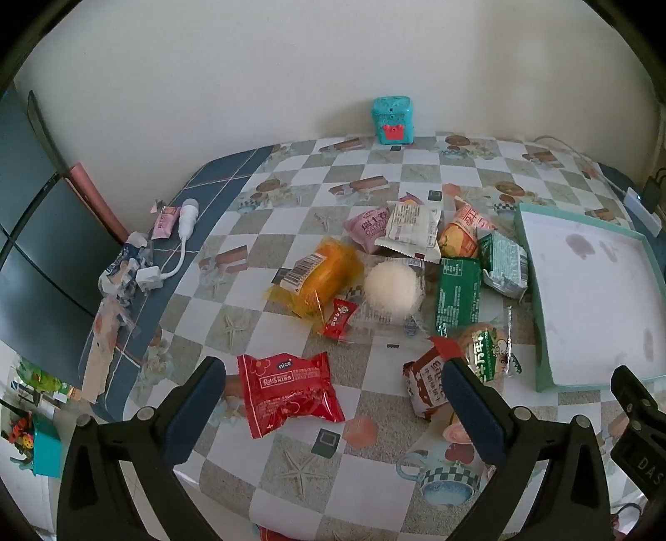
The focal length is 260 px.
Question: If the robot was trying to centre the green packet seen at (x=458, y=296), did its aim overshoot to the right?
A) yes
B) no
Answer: B) no

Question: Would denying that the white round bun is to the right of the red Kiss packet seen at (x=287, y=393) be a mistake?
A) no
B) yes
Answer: B) yes

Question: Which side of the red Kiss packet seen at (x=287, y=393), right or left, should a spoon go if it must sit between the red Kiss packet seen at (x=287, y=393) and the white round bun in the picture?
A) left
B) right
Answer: B) right

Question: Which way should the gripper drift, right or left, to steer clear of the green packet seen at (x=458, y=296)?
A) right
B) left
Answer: B) left

